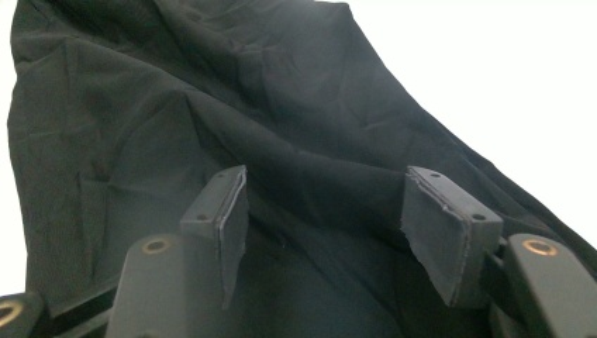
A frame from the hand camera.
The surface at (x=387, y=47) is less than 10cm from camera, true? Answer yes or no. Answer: no
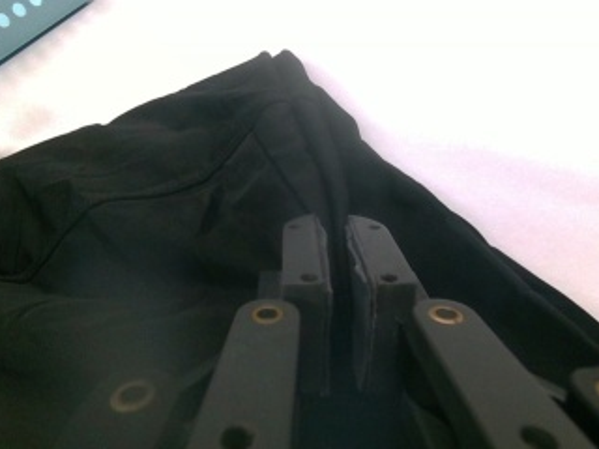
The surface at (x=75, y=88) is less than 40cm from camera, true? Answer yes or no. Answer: yes
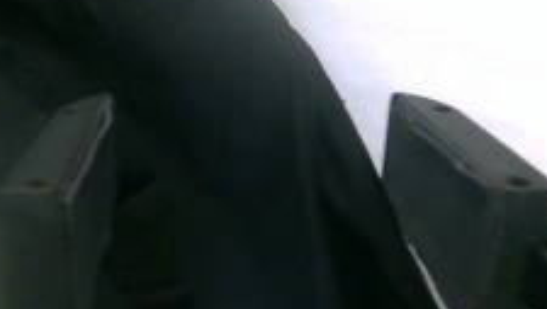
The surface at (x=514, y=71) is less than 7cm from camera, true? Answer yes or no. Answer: no
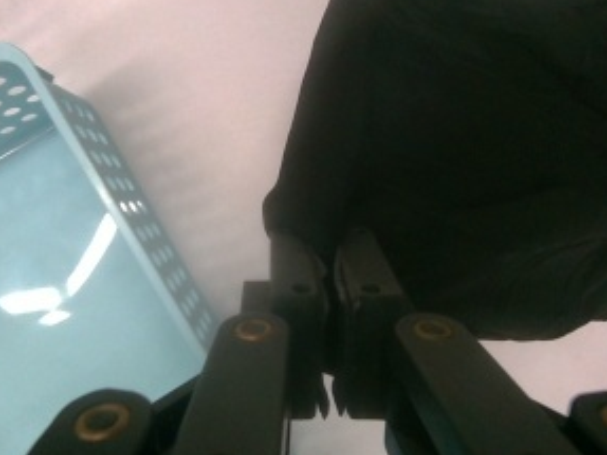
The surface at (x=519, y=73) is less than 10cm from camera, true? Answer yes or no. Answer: no
